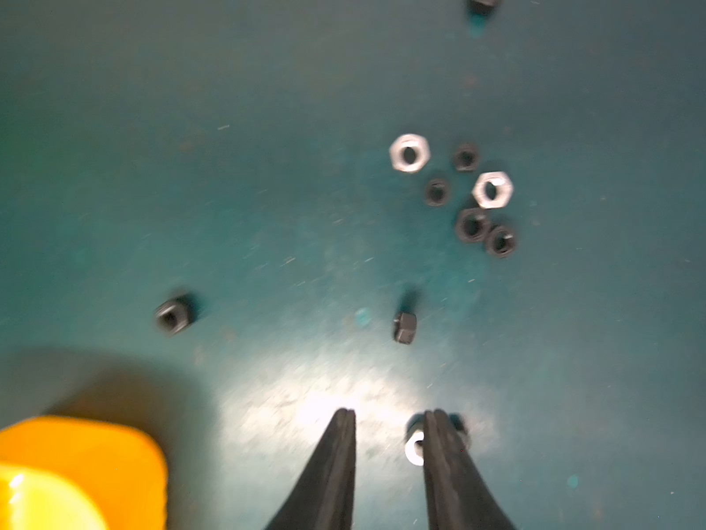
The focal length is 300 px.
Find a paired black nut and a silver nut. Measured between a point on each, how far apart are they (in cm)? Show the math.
Paired black nut: pixel (502, 241), depth ≈ 22.8 cm
Silver nut: pixel (414, 142), depth ≈ 22.1 cm
Difference across the image ≈ 9.7 cm
Depth difference = 22.8 − 22.1 = 0.7 cm
Straight-line distance = √(difference across the image² + depth difference²) = √(9.7² + 0.7²) = 9.7 cm
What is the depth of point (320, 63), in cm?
22.7
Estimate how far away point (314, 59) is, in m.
0.227
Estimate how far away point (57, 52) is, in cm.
23.7
